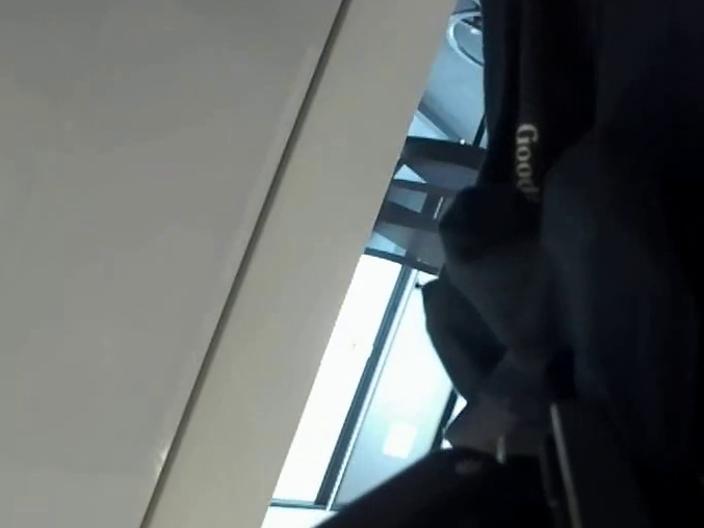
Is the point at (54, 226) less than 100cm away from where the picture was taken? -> Yes
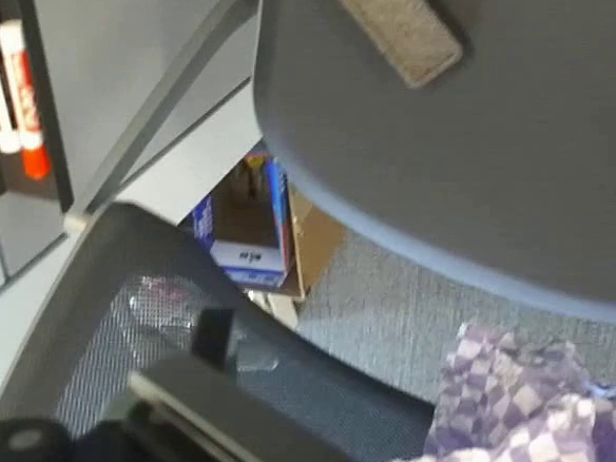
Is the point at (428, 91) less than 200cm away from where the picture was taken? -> Yes
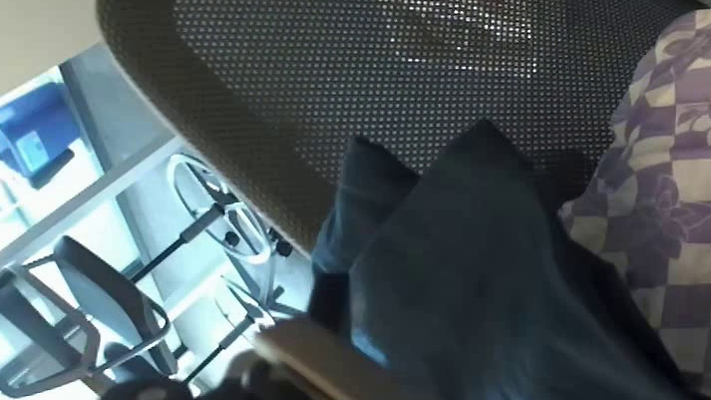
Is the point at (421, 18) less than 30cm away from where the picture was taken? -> No
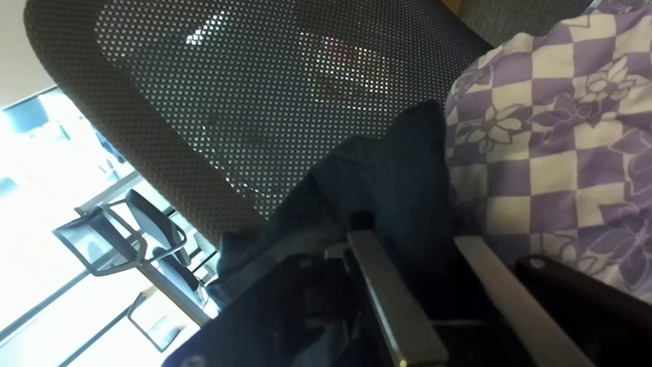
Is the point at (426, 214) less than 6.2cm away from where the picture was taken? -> No
